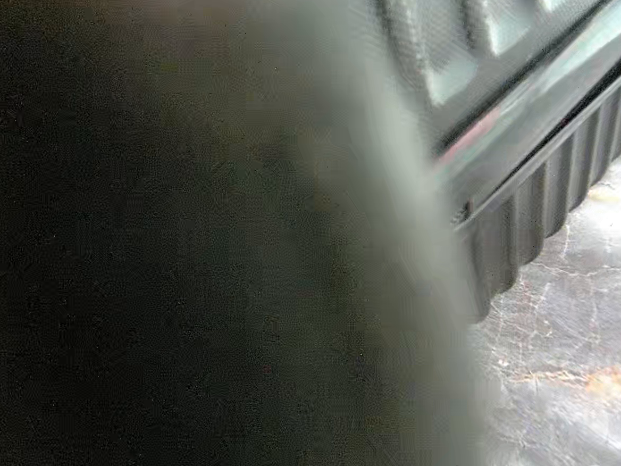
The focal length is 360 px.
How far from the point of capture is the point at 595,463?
12.7cm

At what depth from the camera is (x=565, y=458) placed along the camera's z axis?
0.132 meters

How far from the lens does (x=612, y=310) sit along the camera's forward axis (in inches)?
6.09

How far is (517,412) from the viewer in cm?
14.7

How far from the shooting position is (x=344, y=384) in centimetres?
5.4

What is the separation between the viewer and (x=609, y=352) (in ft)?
0.478

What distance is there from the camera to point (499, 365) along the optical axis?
0.525 ft
